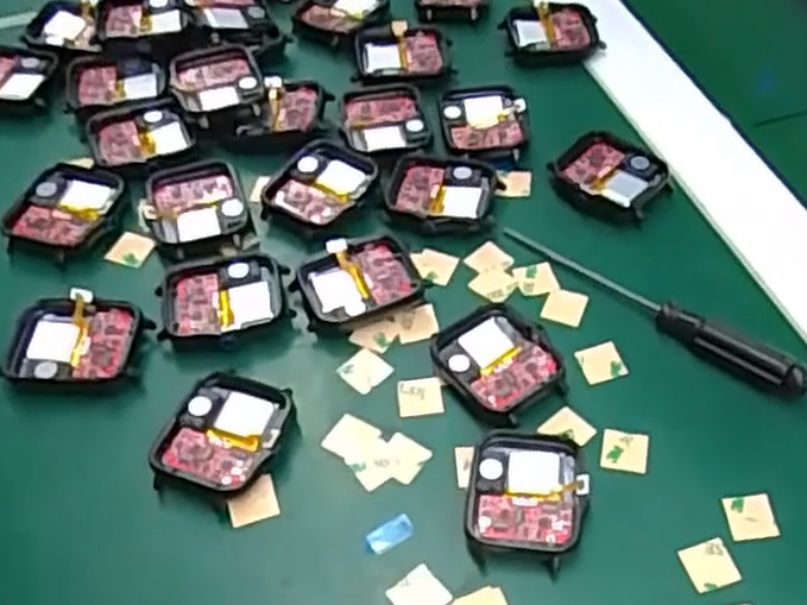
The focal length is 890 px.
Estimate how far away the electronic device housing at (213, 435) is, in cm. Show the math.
Opposite edges: (156, 438), (284, 437)
True size ≈ 4.4 cm
Size in pixels = √((284 − 156)² + (438 − 437)²) = 128 px
Distance from the camera = focal length × true size ÷ size in pixels = 890 × 4.4 ÷ 128 = 30.6 cm
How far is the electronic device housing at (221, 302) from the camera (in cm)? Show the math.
Opposite edges: (156, 291), (287, 271)
True size ≈ 5.0 cm
Size in pixels = √((287 − 156)² + (291 − 271)²) = 133 px
Distance from the camera = focal length × true size ÷ size in pixels = 890 × 5.0 ÷ 133 = 33.5 cm
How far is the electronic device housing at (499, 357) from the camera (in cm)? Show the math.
Opposite edges: (451, 324), (515, 425)
True size ≈ 4.4 cm
Size in pixels = √((515 − 451)² + (425 − 324)²) = 120 px
Distance from the camera = focal length × true size ÷ size in pixels = 890 × 4.4 ÷ 120 = 32.6 cm
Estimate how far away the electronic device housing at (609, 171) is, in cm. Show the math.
Opposite edges: (560, 155), (654, 199)
True size ≈ 4.4 cm
Size in pixels = √((654 − 560)² + (199 − 155)²) = 104 px
Distance from the camera = focal length × true size ÷ size in pixels = 890 × 4.4 ÷ 104 = 37.7 cm
